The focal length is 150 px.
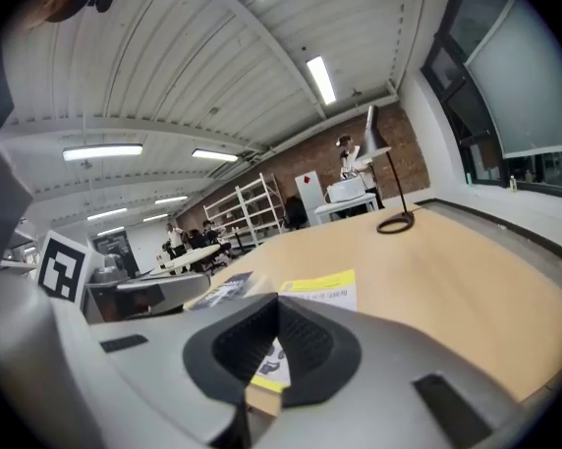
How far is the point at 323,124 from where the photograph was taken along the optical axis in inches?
118.46

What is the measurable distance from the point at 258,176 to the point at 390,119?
396.5cm

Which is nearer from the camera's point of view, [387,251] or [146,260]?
[387,251]

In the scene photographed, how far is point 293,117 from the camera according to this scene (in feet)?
9.80

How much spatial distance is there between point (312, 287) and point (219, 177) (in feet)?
16.01

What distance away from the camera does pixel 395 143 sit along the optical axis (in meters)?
2.69

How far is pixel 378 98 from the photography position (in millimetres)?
2281

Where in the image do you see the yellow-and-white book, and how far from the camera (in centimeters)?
(322, 288), 32.8 centimeters

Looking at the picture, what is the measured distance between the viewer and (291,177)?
4.12m

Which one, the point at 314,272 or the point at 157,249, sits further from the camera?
the point at 157,249

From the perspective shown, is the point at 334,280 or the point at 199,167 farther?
the point at 199,167

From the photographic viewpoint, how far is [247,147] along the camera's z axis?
3460 mm

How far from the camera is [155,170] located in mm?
2890

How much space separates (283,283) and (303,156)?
398.5 centimetres

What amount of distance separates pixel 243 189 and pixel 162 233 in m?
4.32

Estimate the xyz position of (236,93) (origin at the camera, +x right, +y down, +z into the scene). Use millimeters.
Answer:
(-673, -2010, 1767)

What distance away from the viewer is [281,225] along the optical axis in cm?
423.8

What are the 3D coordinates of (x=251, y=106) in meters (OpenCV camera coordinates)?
(-0.524, -2.116, 2.200)
